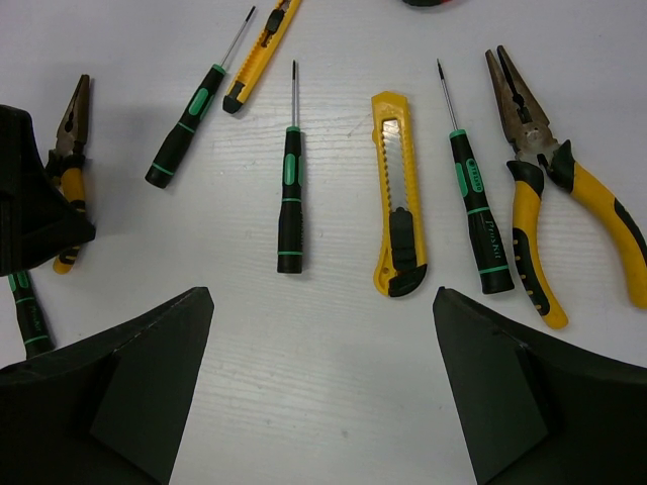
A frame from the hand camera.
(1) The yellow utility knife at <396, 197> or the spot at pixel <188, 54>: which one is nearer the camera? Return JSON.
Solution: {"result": "yellow utility knife at <396, 197>"}
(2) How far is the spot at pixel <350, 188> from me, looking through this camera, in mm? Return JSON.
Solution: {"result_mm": 258}
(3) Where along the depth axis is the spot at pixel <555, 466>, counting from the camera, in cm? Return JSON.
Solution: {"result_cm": 7.1}
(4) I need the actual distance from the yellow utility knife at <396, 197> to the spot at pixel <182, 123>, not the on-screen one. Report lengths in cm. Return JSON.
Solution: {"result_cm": 16.0}
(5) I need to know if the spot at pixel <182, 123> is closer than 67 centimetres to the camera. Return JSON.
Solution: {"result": true}
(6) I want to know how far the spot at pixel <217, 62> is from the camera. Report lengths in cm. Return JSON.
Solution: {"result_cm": 28.9}
